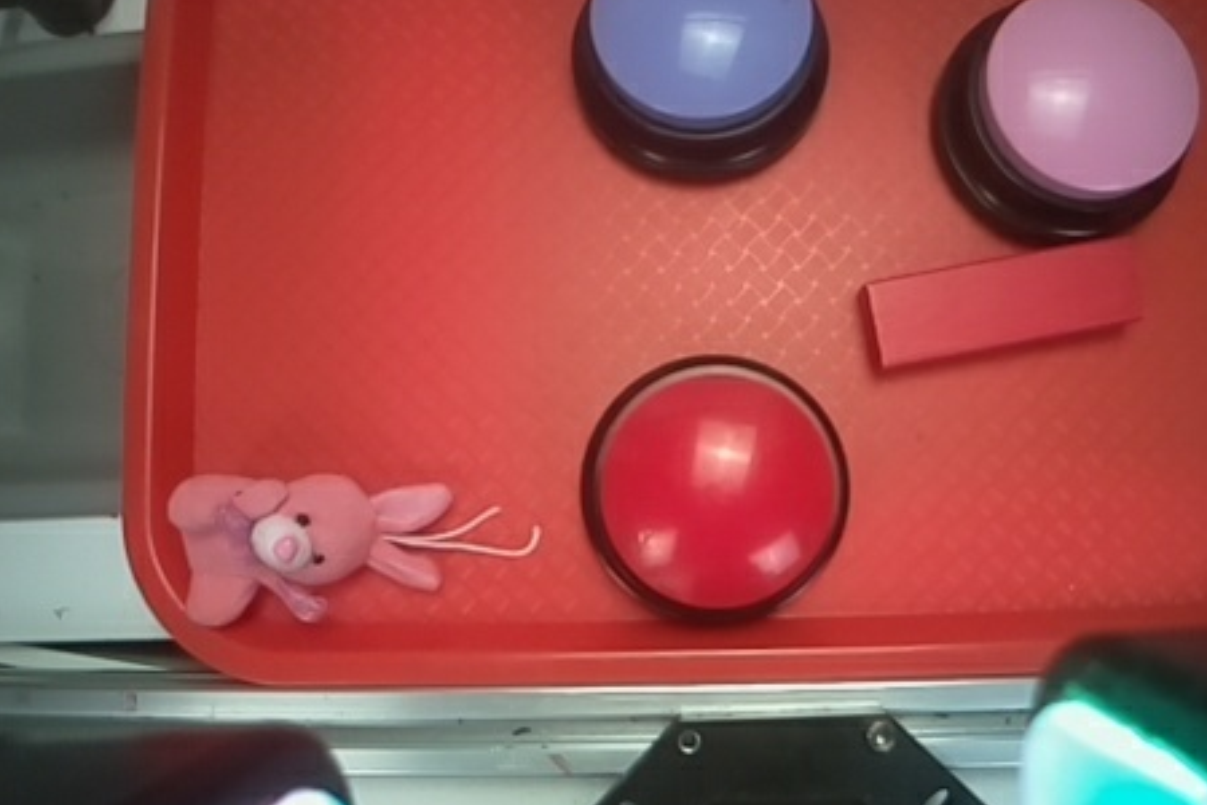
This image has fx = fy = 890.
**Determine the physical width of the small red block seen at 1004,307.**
About 2.9 centimetres.

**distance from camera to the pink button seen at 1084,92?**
About 27.6 centimetres.

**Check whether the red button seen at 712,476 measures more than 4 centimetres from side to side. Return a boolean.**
True

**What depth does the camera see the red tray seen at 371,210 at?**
About 30.7 centimetres.

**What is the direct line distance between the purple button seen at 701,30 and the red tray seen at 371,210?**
About 12.9 centimetres.

